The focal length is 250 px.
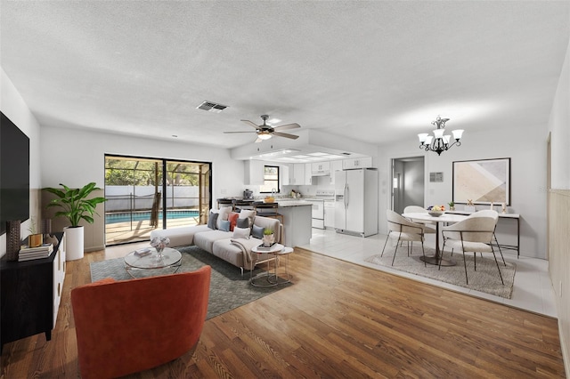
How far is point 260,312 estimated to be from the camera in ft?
8.85

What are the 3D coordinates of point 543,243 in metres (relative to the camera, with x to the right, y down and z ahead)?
(4.72, 0.98, 4.62)

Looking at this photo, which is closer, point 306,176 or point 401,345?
point 401,345

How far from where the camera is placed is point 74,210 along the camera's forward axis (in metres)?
4.68

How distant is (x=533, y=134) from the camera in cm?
471

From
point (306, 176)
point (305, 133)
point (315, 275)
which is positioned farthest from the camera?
point (306, 176)

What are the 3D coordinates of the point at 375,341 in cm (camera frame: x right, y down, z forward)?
(79, 132, 220)

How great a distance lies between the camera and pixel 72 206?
467cm

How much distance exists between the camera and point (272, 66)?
8.03ft

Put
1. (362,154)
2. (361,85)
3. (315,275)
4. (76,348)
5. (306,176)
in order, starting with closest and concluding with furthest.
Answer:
(76,348) → (361,85) → (315,275) → (362,154) → (306,176)

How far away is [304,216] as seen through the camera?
568cm

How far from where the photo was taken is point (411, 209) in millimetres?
5227

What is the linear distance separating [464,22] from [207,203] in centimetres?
659

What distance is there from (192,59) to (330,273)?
329 centimetres

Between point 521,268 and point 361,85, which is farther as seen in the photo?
point 521,268

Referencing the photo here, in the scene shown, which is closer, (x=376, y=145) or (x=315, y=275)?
(x=315, y=275)

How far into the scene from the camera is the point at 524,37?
195cm

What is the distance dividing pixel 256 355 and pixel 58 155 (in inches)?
215

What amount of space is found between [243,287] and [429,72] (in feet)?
10.7

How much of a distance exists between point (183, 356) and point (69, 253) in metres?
3.98

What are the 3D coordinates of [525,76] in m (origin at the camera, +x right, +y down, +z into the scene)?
(2.50, -1.17, 2.64)

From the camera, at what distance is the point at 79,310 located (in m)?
1.58

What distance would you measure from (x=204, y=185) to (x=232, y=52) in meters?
5.43
